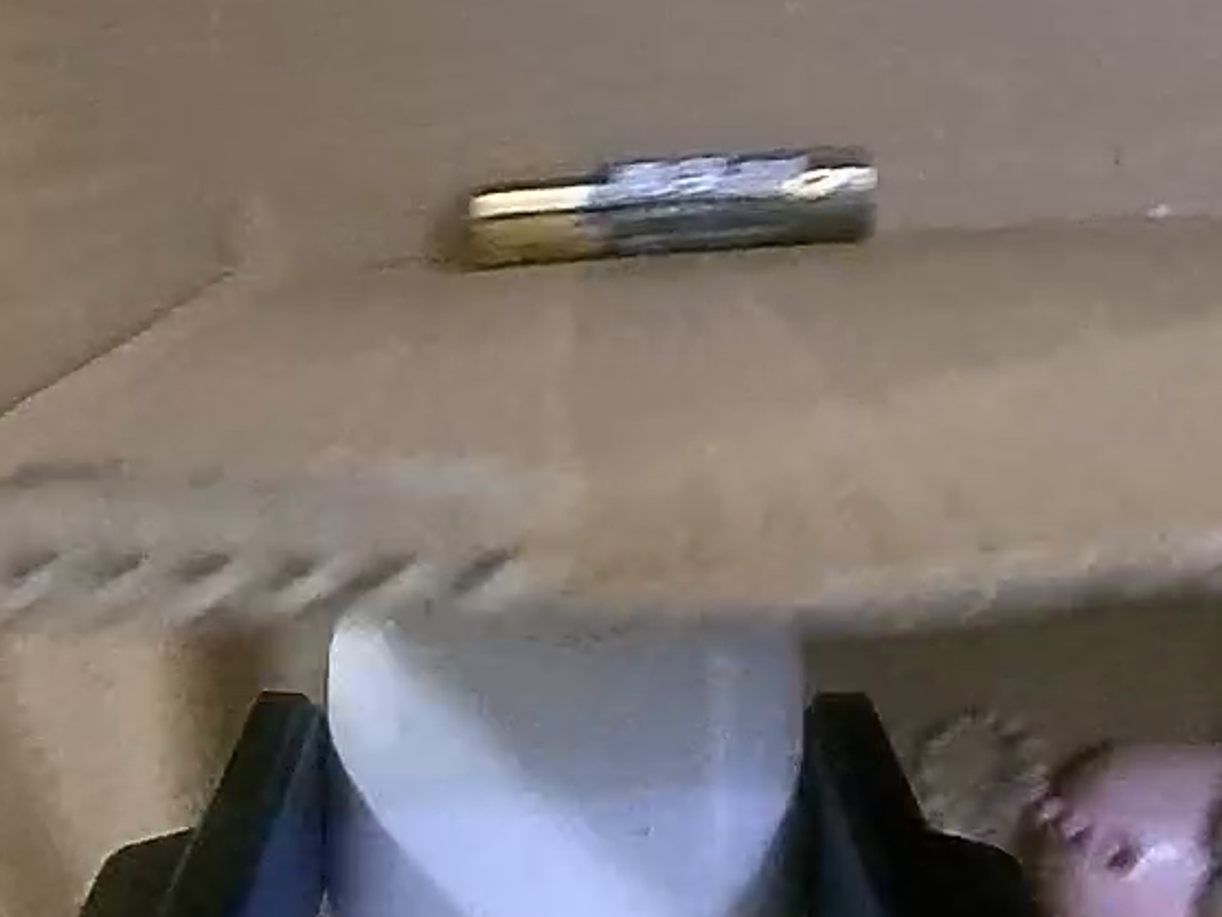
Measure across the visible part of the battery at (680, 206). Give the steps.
Real size ≈ 4.6 cm
Edges: (450, 223), (877, 193)
Size in the image = sqrt((877 - 450)^2 + (223 - 193)^2) = 428 px
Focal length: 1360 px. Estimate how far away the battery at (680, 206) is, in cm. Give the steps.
Distance = focal length * real size / size in the image = 1360 * 4.6 / 428 = 14.6 cm
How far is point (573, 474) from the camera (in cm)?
6.6
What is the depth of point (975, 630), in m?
0.133
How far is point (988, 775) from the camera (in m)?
0.131
